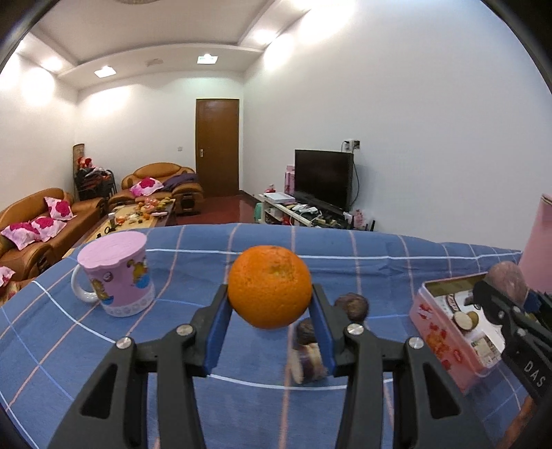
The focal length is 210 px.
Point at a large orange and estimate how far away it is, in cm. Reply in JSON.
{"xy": [269, 281], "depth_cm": 9.7}
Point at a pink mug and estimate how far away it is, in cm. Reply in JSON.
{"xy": [114, 262], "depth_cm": 17.8}
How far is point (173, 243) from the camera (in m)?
0.319
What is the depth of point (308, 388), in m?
0.146
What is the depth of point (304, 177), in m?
1.938
